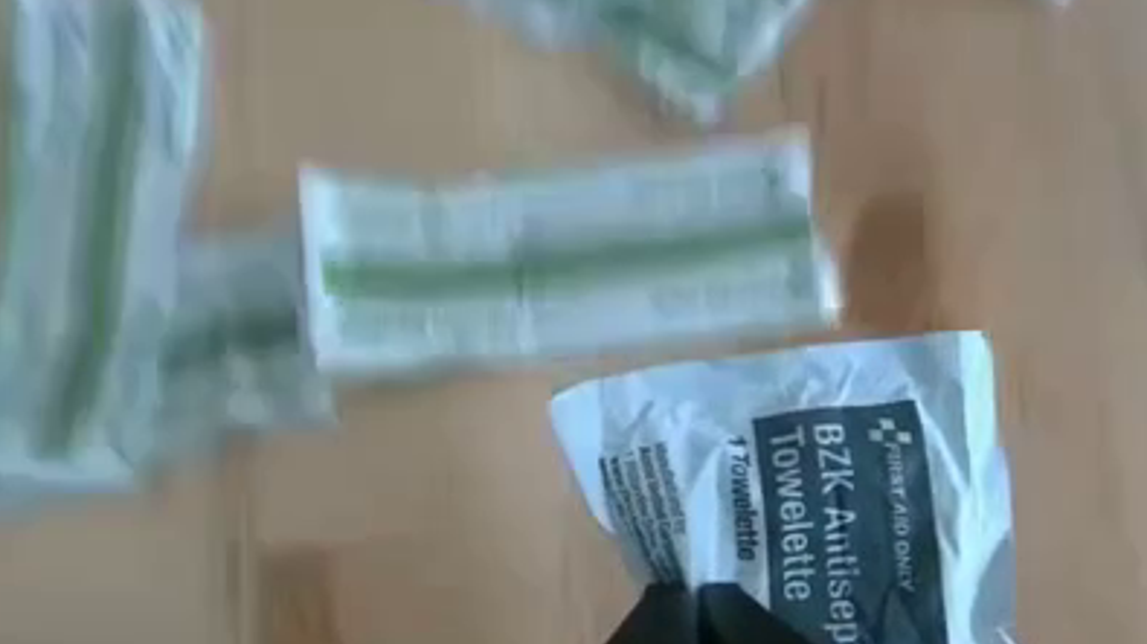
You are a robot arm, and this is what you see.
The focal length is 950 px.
Q1. Which direction in the image, down or up, should the green-and-white strips be moved toward the small white packet?
A1. down

Q2. When the small white packet is moved to the green-and-white strips, does it go right or left in the photo?
A2. left

Q3. If someone dragged the small white packet to the green-and-white strips, would that drag bring the object closer to the camera or farther from it?
A3. farther

